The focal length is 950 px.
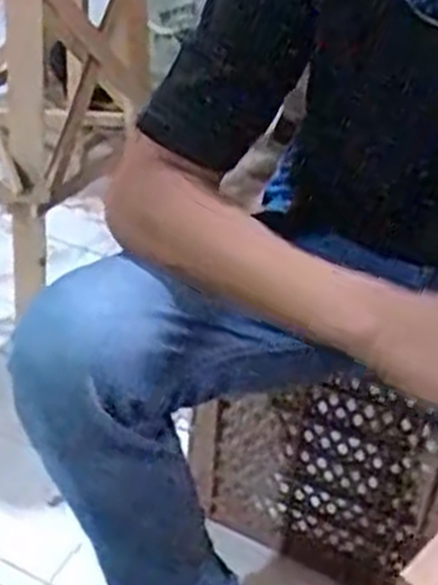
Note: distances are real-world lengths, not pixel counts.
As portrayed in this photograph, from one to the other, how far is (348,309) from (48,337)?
0.253 m

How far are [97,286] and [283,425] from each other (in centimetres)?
40.5

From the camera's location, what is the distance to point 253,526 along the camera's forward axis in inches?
47.19

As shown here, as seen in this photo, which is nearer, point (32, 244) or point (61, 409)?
point (61, 409)

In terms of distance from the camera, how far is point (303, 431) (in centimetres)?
106.8

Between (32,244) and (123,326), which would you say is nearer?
(123,326)

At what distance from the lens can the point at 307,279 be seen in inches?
25.93

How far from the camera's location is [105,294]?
73.6 cm

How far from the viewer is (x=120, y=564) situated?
80.7 cm

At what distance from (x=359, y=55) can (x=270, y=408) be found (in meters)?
0.465

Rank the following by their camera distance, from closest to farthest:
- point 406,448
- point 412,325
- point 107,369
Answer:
point 412,325 < point 107,369 < point 406,448

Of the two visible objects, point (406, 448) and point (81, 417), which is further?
point (406, 448)

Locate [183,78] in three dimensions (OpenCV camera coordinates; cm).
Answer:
(-6.3, -38.2, 167.0)

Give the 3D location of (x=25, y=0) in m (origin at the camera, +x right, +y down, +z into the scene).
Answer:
(-0.226, -0.340, 1.073)

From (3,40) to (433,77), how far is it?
516mm

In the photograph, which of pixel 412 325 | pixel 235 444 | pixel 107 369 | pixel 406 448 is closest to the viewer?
pixel 412 325

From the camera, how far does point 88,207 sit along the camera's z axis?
5.960 feet

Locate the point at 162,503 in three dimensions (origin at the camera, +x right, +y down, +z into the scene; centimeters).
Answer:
(-4.5, 16.5, 75.3)

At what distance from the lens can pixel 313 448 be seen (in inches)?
42.45

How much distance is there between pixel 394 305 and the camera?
0.611 metres

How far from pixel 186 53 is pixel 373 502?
910 mm

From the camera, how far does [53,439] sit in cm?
76.9

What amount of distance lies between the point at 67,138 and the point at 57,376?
64.9 cm
